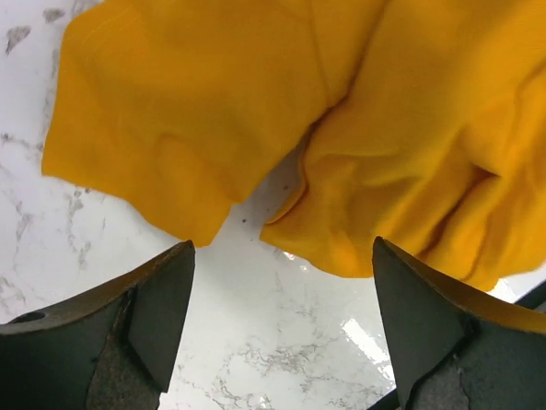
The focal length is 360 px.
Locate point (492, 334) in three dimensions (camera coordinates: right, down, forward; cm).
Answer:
(3.8, 2.3, 6.1)

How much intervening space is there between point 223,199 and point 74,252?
92mm

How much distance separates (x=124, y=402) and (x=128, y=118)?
4.77 inches

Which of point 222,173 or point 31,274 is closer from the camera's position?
point 222,173

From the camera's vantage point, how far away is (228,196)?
0.601 ft

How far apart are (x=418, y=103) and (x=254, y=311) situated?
0.160m

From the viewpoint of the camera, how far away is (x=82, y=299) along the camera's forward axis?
88 millimetres

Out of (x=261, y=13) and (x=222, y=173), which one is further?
(x=222, y=173)

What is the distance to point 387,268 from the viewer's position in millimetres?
126

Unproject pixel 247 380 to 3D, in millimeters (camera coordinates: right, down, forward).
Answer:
(-17, 116, 241)

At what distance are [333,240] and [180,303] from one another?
0.081 m

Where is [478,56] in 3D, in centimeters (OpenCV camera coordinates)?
(6.1, -4.4, 10.4)

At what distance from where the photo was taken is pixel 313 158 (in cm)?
15.6

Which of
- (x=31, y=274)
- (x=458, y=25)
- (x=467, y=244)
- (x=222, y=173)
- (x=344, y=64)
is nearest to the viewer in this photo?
(x=458, y=25)

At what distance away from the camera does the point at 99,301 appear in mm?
86

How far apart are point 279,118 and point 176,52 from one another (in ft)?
0.162

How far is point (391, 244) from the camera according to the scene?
13.3 cm

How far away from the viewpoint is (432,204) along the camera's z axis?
14.6 cm

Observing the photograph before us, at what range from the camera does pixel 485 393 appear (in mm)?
65

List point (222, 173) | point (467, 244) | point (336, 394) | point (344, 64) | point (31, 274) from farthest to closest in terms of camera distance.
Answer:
point (336, 394) > point (31, 274) > point (222, 173) > point (467, 244) > point (344, 64)

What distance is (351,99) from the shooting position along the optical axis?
0.135 meters

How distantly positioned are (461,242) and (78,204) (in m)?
0.190
